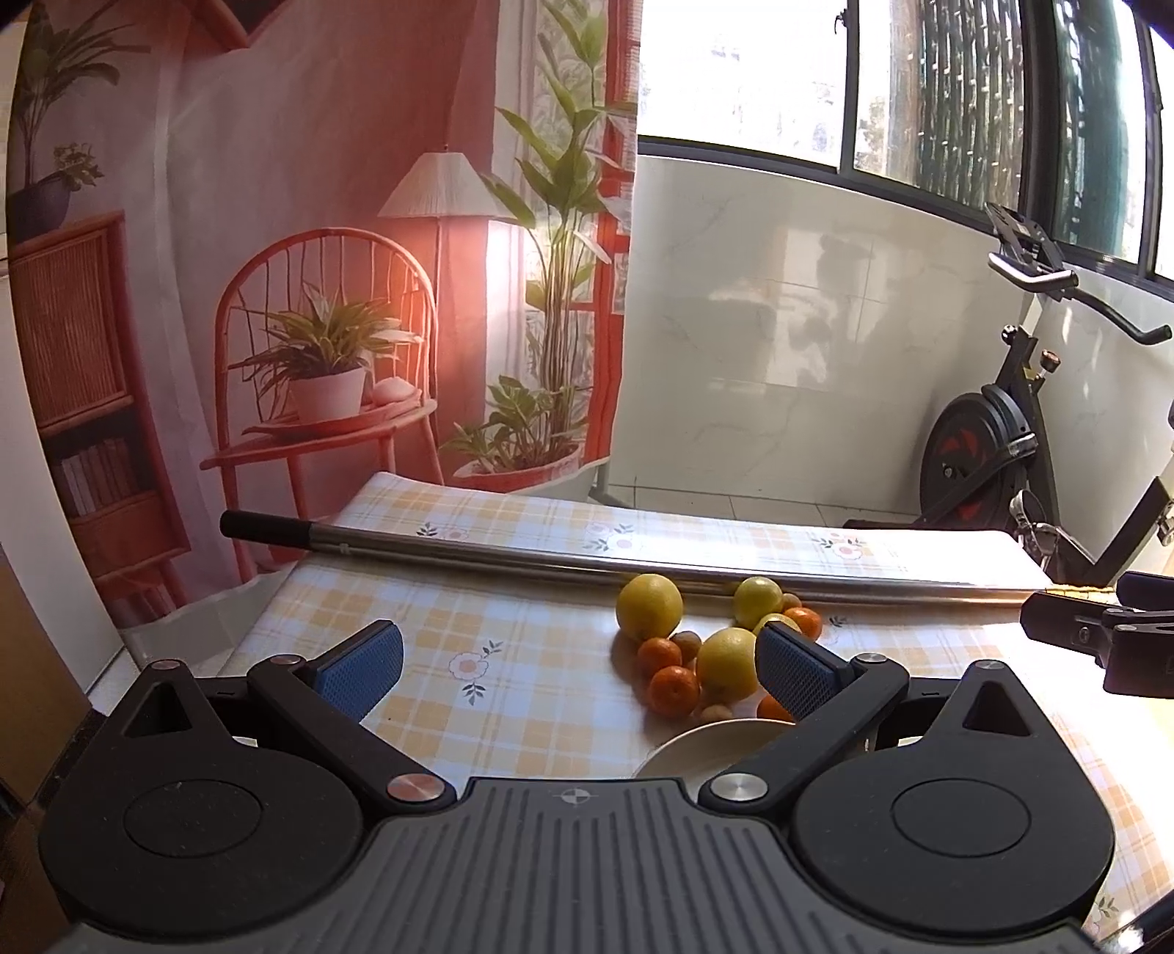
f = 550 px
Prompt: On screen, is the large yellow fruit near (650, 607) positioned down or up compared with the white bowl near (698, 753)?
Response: up

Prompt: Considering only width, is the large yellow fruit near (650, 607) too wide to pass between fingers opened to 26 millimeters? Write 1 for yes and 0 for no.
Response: 1

